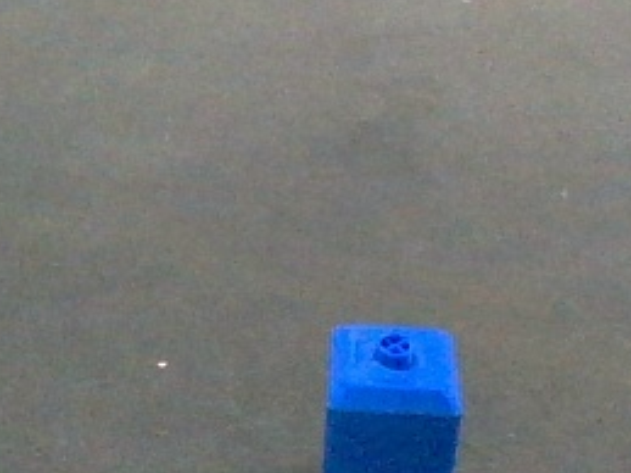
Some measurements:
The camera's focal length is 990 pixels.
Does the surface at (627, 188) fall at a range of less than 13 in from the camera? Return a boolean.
false
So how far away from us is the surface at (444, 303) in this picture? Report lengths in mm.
492 mm
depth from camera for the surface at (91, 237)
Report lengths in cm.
53.7 cm
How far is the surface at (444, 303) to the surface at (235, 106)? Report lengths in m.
0.277 m
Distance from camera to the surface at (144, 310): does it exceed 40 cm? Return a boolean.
true
